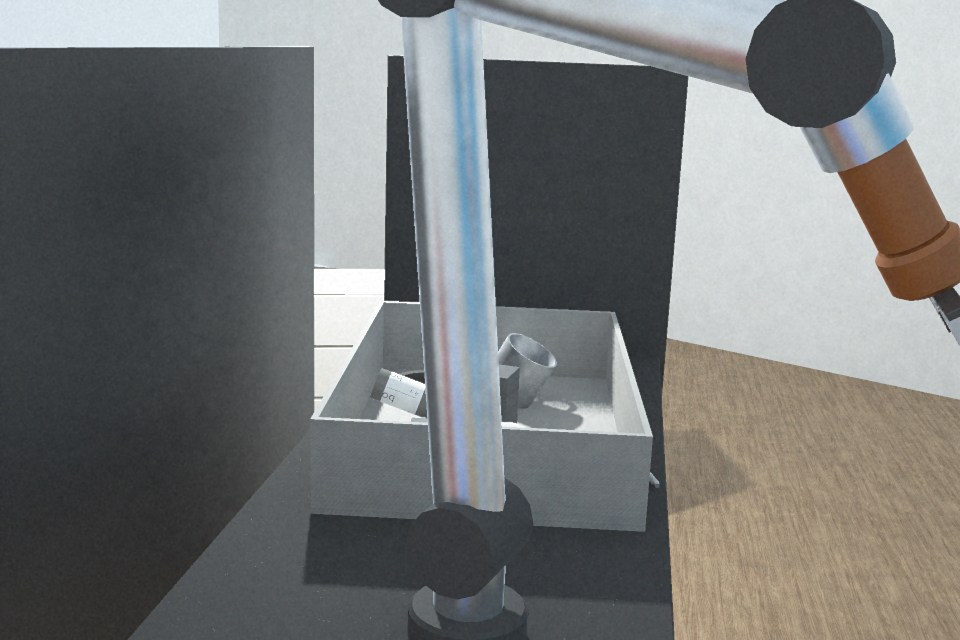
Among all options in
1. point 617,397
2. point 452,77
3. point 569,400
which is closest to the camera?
point 452,77

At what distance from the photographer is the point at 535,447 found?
4.172 feet

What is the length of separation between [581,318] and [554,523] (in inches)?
23.75

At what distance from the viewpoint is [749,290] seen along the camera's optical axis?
4.711 metres

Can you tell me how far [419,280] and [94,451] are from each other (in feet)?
1.714

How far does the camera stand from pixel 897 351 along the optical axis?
4373 millimetres

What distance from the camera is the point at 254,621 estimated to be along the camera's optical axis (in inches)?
41.83

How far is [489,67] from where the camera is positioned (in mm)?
1929

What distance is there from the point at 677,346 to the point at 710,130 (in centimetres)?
95.7

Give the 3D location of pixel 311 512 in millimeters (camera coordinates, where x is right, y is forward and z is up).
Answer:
(-202, 1305, -231)

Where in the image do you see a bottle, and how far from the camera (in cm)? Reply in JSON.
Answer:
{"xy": [400, 393], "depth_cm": 146.0}

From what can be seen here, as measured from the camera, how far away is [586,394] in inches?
70.00

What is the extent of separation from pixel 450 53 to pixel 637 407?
2.004 ft

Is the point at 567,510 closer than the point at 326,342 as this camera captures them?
Yes

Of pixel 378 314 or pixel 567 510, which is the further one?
pixel 378 314

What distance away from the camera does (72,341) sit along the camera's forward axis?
1188 mm

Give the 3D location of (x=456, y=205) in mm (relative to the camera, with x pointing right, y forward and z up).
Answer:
(-20, 925, 97)

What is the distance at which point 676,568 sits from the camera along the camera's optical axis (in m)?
2.793
